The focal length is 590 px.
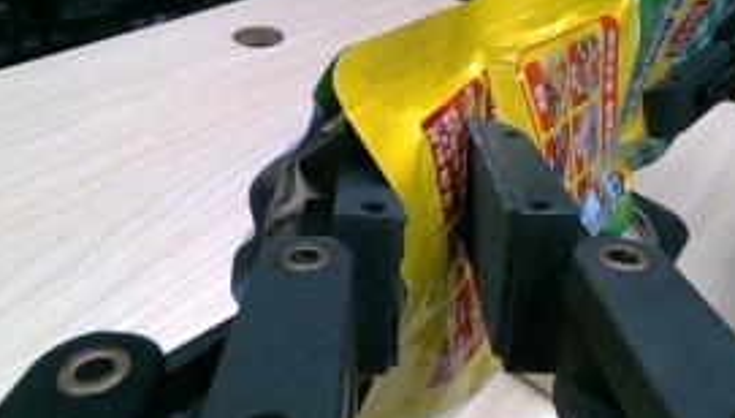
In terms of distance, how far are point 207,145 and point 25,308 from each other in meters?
0.163

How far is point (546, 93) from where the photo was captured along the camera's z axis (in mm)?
138

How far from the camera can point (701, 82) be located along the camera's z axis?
216 millimetres

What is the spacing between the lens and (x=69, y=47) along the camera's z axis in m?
1.157

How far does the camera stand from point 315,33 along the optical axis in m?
0.585

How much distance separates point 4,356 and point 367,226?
0.906 ft

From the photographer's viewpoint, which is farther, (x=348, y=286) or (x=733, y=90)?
(x=733, y=90)

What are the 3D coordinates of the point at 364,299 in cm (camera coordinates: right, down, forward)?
(0.0, 1.3, 8.4)

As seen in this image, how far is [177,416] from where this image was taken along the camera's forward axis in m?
0.069

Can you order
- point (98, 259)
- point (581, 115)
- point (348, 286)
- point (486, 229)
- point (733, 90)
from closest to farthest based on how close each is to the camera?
point (348, 286) < point (486, 229) < point (581, 115) < point (733, 90) < point (98, 259)

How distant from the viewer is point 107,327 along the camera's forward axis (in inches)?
11.97

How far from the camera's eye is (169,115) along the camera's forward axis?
455mm

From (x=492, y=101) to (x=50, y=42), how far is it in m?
1.239

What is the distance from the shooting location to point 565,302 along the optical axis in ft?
0.259

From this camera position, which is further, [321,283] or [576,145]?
[576,145]

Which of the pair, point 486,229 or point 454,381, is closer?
point 486,229

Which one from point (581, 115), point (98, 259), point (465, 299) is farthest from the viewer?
point (98, 259)

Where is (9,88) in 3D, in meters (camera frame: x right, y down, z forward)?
(-0.281, -0.095, 0.468)

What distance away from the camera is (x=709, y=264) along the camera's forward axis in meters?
0.367

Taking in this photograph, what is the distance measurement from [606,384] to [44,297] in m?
0.314

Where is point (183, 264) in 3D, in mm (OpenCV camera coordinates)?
(-103, 31, 339)

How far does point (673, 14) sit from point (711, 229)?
255 mm

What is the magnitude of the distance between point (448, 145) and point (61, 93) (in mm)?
452
